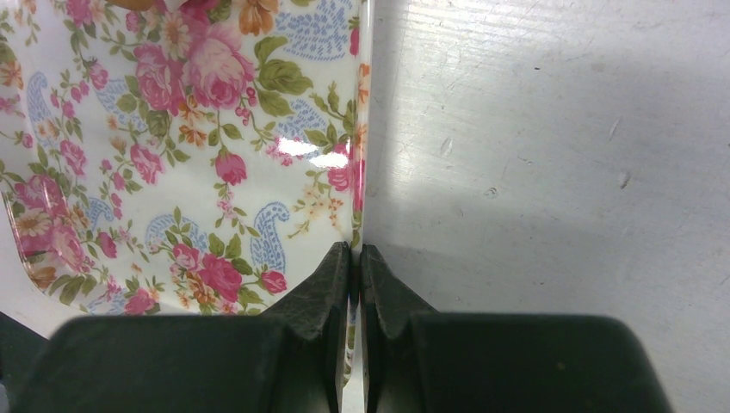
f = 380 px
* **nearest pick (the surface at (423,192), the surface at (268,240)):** the surface at (423,192)
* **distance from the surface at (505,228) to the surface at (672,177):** 4.8 cm
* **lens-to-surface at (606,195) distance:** 11.4 cm
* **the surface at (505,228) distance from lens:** 12.7 cm
